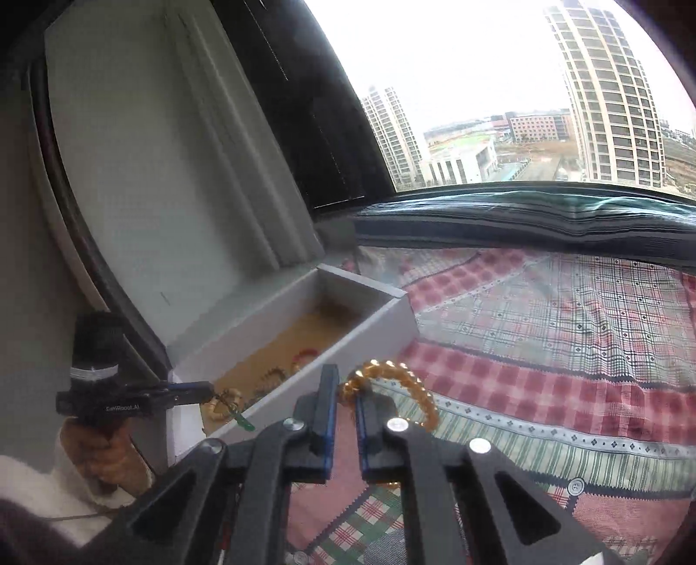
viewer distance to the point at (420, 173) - 79 cm.
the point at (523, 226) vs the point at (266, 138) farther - The point at (266, 138).
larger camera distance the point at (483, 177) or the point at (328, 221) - The point at (328, 221).
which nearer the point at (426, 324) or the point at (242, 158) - The point at (426, 324).
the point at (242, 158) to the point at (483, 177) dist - 84 cm.
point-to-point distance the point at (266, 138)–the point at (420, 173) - 56 cm.
